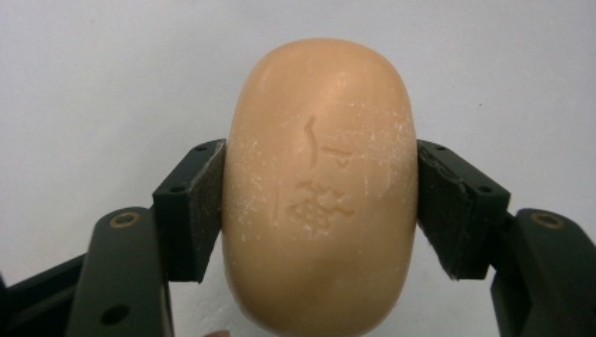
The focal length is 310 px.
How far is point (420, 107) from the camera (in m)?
0.185
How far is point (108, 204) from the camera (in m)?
0.166
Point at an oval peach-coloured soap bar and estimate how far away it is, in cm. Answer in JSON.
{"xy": [321, 173], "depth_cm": 7.6}
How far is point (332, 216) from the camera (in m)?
0.075
